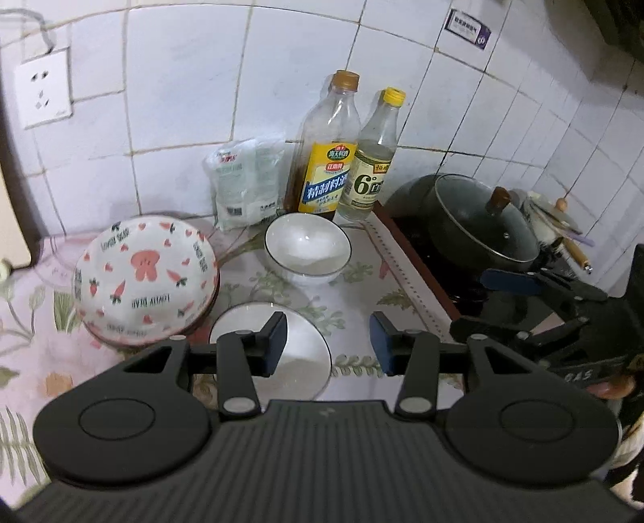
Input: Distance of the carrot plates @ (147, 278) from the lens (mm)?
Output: 344 millimetres
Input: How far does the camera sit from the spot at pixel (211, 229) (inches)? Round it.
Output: 18 inches
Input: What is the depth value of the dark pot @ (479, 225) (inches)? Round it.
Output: 18 inches
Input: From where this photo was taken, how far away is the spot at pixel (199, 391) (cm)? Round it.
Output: 29 centimetres
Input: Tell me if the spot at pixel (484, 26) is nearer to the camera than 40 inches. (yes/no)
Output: yes
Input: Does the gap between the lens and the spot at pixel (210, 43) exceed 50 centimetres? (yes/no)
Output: no
